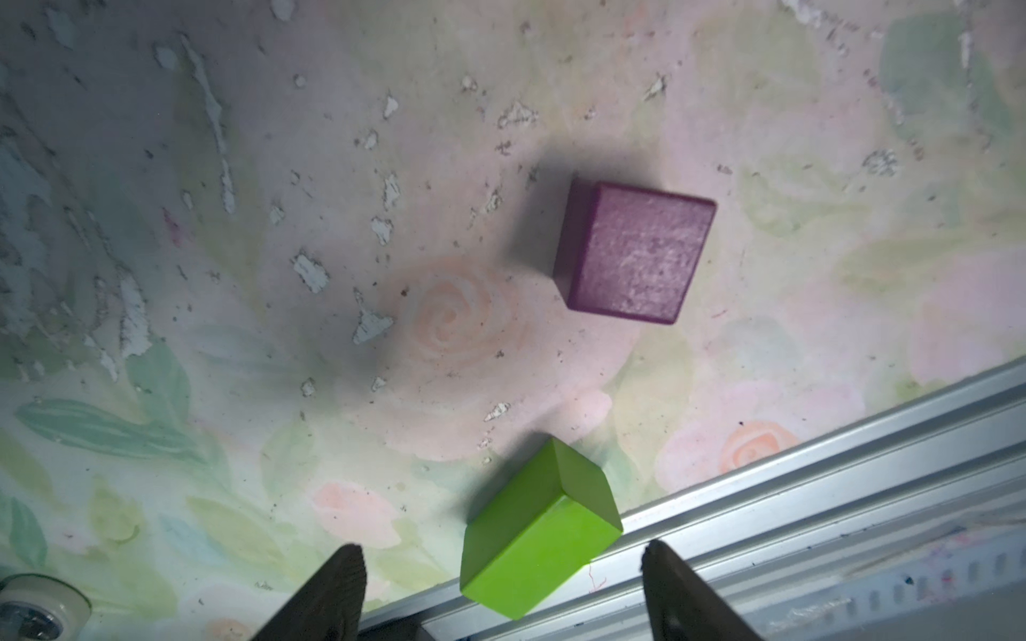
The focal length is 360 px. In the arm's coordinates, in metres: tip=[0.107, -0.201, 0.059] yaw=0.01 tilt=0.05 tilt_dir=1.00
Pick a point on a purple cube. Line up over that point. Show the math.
Purple cube: at (632, 239)
Where the gripper would land: (502, 421)
Gap right in the image ≈ 0.030 m
Gap up in the image ≈ 0.069 m
Image right, in the arm's axes = (cos(yaw), sin(yaw)) = (cos(0.01), sin(0.01)) = (1.000, 0.010)
Image up, in the arm's axes = (-sin(yaw), cos(yaw)) = (-0.010, 1.000)
Move = gap right · image right + gap up · image up = 0.030 · (1.000, 0.010) + 0.069 · (-0.010, 1.000) = (0.029, 0.069) m
Target = tip + move = (0.107, -0.201) + (0.029, 0.069) = (0.136, -0.132) m
Distance to move = √(0.029² + 0.069²) = 0.075 m
Lined up already (within 0.02 m)? 0.075 ≥ 0.02, so no
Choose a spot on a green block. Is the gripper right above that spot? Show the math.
Green block: at (546, 524)
Where the gripper would land: (502, 421)
Gap right in the image ≈ 0.014 m
Gap up in the image ≈ -0.018 m
Image right, in the arm's axes = (cos(yaw), sin(yaw)) = (cos(0.01), sin(0.01)) = (1.000, 0.010)
Image up, in the arm's axes = (-sin(yaw), cos(yaw)) = (-0.010, 1.000)
Move = gap right · image right + gap up · image up = 0.014 · (1.000, 0.010) + (-0.018) · (-0.010, 1.000) = (0.014, -0.018) m
Target = tip + move = (0.107, -0.201) + (0.014, -0.018) = (0.121, -0.219) m
Distance to move = √(0.014² + (-0.018)²) = 0.023 m
Lined up (within 0.02 m)? 0.023 ≥ 0.02, so no
